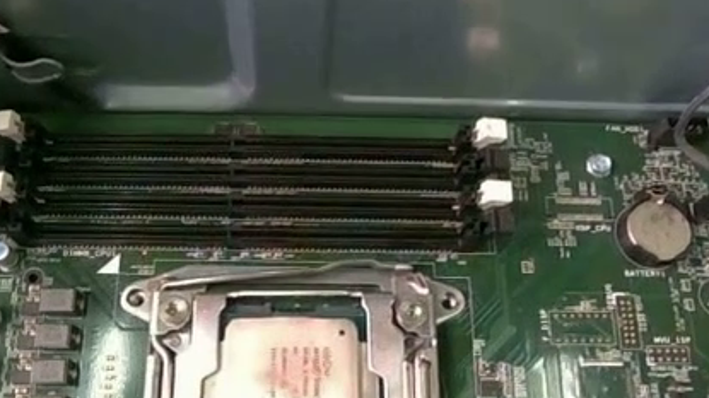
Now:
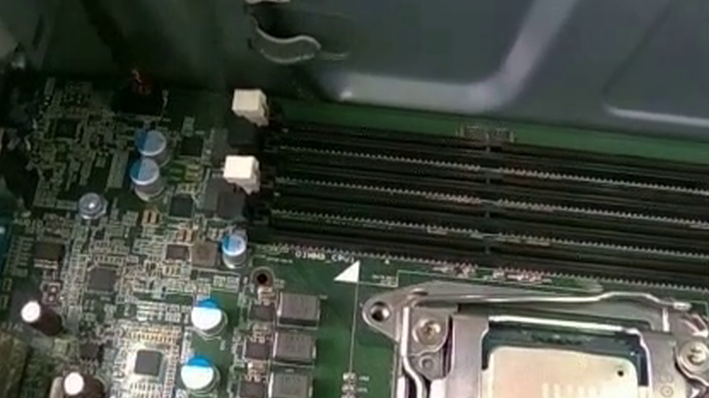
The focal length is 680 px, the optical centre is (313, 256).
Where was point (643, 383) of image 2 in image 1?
[363, 340]
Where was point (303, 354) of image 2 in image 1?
[60, 341]
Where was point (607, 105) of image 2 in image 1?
[337, 93]
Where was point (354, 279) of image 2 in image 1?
[115, 271]
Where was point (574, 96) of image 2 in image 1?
[304, 89]
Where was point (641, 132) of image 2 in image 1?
[378, 114]
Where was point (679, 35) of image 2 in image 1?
[357, 30]
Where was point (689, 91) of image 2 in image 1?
[400, 76]
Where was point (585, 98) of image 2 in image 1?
[313, 90]
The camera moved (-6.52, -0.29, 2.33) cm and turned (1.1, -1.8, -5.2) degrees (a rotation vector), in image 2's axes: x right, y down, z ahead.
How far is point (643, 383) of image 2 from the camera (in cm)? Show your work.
Match in image 1: (363, 340)
Lens distortion: small
Without the rotation = (363, 340) rotated by (-1.1, 1.8, 5.2) degrees = (376, 359)
Shift in x = 376 − 643 = -267 px
Pixels from centre = 376 − 313 = 63 px
Depth = (focal length × move right − pixels from centre × move ahead) / shift = (680 × (-6.52) − 63 × 2.33) / (-267) = (-4433.6 − 146.79) / (-267) = -4580.39 / (-267) = 17.2 cm
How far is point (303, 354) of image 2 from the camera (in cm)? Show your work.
Match in image 1: (60, 341)
Lens distortion: small
Without the rotation = (60, 341) rotated by (-1.1, 1.8, 5.2) degrees = (76, 331)
Shift in x = 76 − 303 = -227 px
Pixels from centre = 76 − 313 = -237 px
Depth = (focal length × move right − pixels from centre × move ahead) / shift = (680 × (-6.52) − (-237) × 2.33) / (-227) = (-4433.6 − (-552.21)) / (-227) = -3881.39 / (-227) = 17.1 cm
